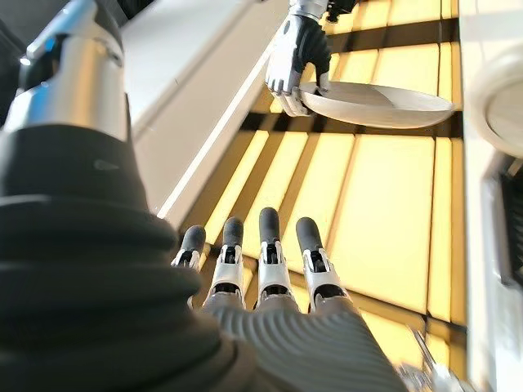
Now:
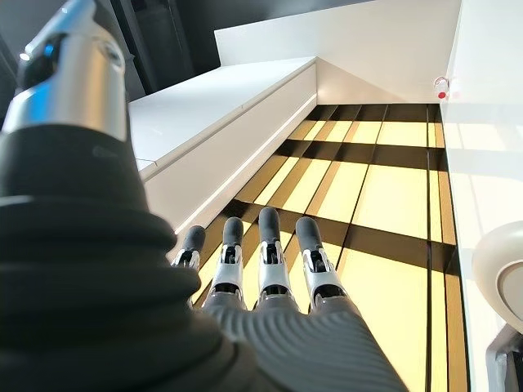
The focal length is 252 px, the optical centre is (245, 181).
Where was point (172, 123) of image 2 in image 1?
[175, 42]
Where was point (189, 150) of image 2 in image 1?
[200, 66]
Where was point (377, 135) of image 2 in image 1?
[388, 15]
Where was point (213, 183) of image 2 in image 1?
[228, 98]
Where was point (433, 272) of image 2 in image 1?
[439, 137]
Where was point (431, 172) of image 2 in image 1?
[443, 45]
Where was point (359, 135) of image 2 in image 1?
[368, 20]
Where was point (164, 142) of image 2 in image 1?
[174, 62]
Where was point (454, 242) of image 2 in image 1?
[461, 108]
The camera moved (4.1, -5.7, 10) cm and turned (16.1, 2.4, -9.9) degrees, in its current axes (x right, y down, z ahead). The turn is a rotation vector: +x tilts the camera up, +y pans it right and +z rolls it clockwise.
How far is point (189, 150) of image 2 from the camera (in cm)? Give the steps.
Match in image 1: (200, 66)
Lens distortion: small
Without the rotation = (200, 66) rotated by (-16.1, -2.4, 9.9) degrees = (206, 137)
Parallax in x = 206 − 189 = 17 px
Pixels from centre = 206 − 245 = -39 px
Depth = (focal length × move right − pixels from centre × move ahead) ÷ parallax = (252 × 4.1 − (-39) × 10) ÷ 17 = (1033.2 − (-390)) ÷ 17 = 1423.2 ÷ 17 = 83.7 cm
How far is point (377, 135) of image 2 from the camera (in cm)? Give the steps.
Match in image 1: (388, 15)
Lens distortion: small
Without the rotation = (388, 15) rotated by (-16.1, -2.4, 9.9) degrees = (376, 126)
Parallax in y = 126 − 135 = -9 px, too small to triangulate
Estimated depth ≈ 139.4 cm
